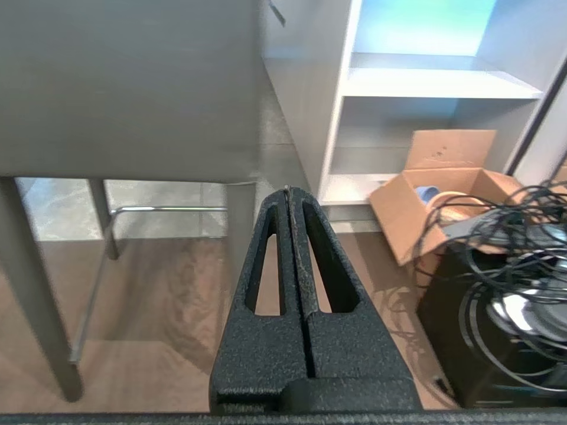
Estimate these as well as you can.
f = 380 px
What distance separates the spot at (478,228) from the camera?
789 millimetres
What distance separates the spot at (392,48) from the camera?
1241 millimetres
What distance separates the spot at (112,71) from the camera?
374 millimetres
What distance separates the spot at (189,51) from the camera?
372 millimetres
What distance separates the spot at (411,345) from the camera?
927 millimetres
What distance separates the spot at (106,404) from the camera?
741 millimetres
